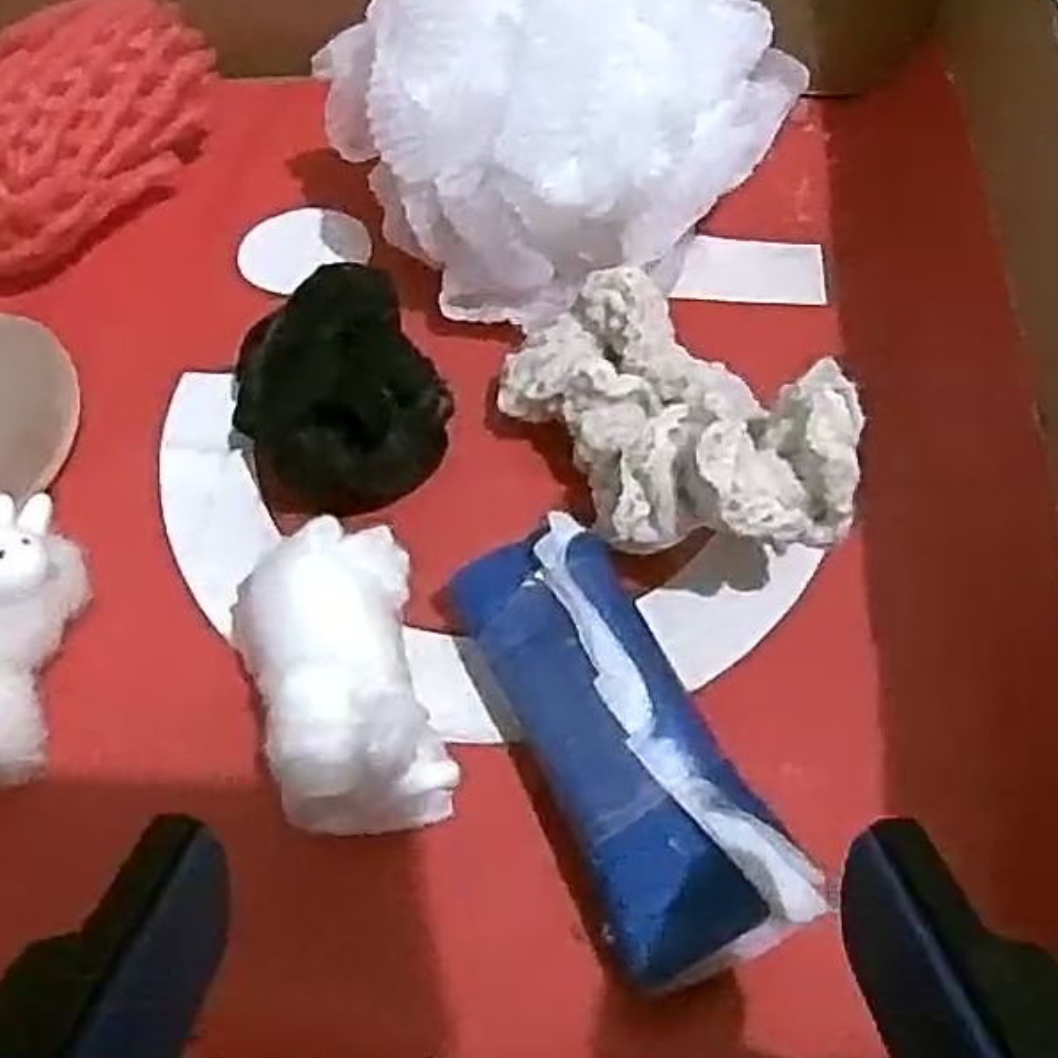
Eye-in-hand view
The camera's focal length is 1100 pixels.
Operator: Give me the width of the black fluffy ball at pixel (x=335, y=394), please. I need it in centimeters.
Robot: It measures about 3.5 centimeters.
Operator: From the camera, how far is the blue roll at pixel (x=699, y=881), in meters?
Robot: The blue roll at pixel (x=699, y=881) sits about 0.148 meters away.
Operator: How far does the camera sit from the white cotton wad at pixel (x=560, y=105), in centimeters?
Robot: The white cotton wad at pixel (x=560, y=105) sits about 19.2 centimeters away.
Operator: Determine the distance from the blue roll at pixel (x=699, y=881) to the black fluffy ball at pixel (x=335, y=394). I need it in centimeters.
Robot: About 10.1 centimeters, straight-line.
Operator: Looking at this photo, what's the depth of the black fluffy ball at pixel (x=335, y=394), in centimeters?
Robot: Roughly 18.6 centimeters.
